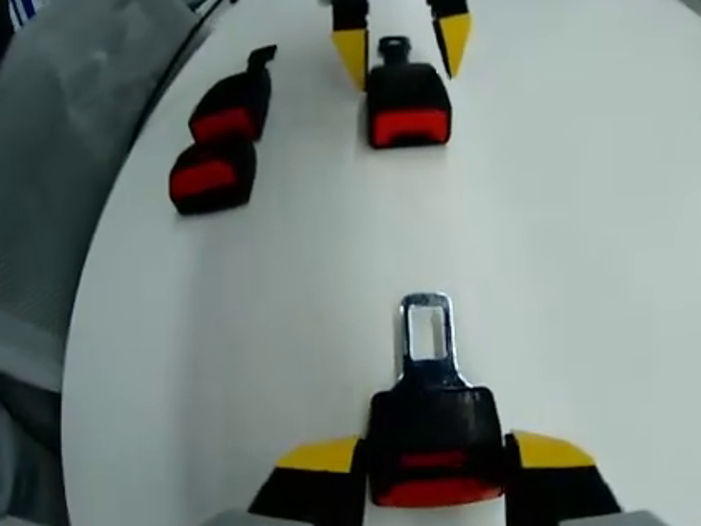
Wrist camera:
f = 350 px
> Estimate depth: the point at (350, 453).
about 92 mm
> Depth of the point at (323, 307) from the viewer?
about 166 mm
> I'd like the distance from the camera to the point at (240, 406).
about 149 mm
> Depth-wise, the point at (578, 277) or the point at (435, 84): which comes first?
the point at (578, 277)
